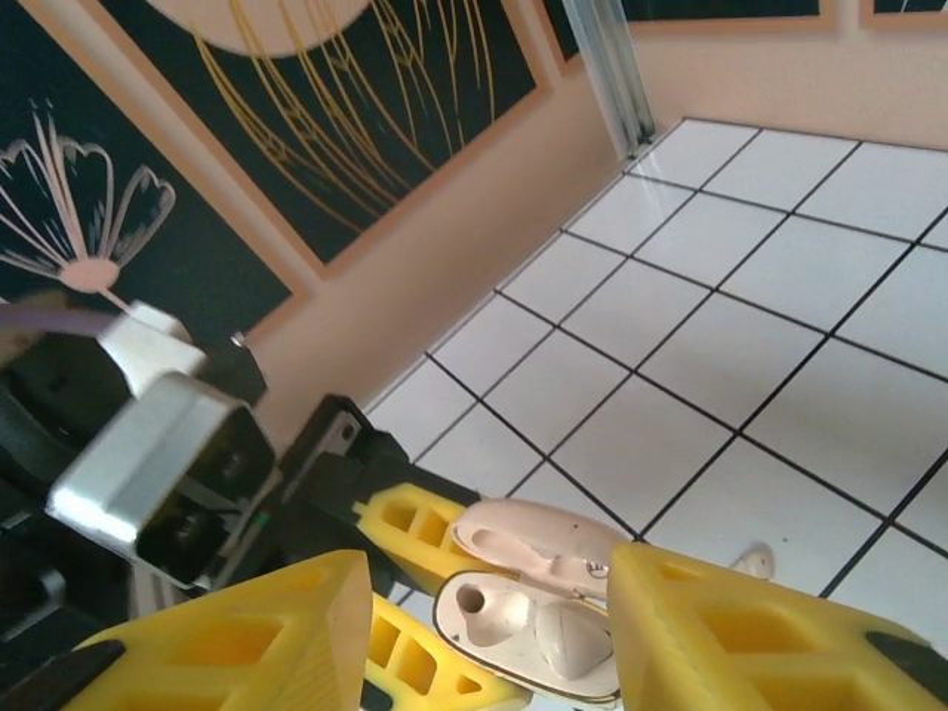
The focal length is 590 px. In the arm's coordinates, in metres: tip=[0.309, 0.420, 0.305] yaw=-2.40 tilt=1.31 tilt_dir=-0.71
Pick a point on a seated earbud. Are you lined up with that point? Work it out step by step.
Seated earbud: at (571, 640)
Going straight down, the gripper lands at: (610, 698)
Error right in the image ≈ -0.005 m
Error up in the image ≈ 0.012 m
Image right, in the arm's axes = (cos(yaw), sin(yaw)) = (cos(-2.40), sin(-2.40)) = (-0.737, -0.675)
Image up, in the arm's axes = (-sin(yaw), cos(yaw)) = (0.675, -0.737)
Move = error right * image right + error up * image up = -0.005 * (-0.737, -0.675) + 0.012 * (0.675, -0.737) = (0.012, -0.005) m
Goal = tip + move = (0.309, 0.420) + (0.012, -0.005) = (0.321, 0.415) m
Distance to move = sqrt(0.012^2 + (-0.005)^2) = 0.013 m
Lined up (within 0.02 m)? 0.013 < 0.02, so yes
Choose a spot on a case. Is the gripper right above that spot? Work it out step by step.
Case: at (511, 645)
Going straight down, the gripper lands at: (610, 698)
Error right in the image ≈ -0.020 m
Error up in the image ≈ 0.013 m
Image right, in the arm's axes = (cos(yaw), sin(yaw)) = (cos(-2.40), sin(-2.40)) = (-0.737, -0.675)
Image up, in the arm's axes = (-sin(yaw), cos(yaw)) = (0.675, -0.737)
Move = error right * image right + error up * image up = -0.020 * (-0.737, -0.675) + 0.013 * (0.675, -0.737) = (0.024, 0.004) m
Goal = tip + move = (0.309, 0.420) + (0.024, 0.004) = (0.333, 0.424) m
Distance to move = sqrt(0.024^2 + 0.004^2) = 0.024 m
Lined up (within 0.02 m)? 0.024 >= 0.02, so no
